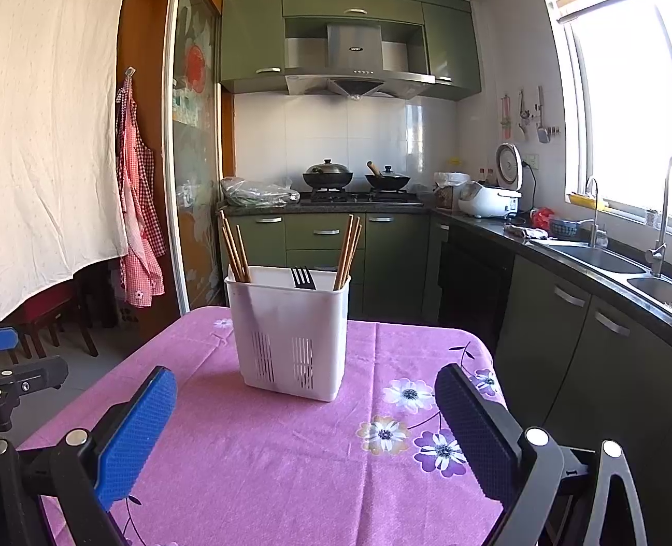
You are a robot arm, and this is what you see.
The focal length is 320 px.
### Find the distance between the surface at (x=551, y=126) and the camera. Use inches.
50.9 in or so.

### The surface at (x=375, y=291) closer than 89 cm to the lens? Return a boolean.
False

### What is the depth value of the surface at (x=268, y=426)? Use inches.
Its depth is about 13.5 in.

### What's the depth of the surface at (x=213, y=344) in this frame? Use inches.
It's 20.1 in away.

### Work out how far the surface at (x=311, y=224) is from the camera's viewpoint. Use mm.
The camera is 1828 mm from the surface at (x=311, y=224).

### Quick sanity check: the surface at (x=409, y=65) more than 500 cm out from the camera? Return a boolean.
False

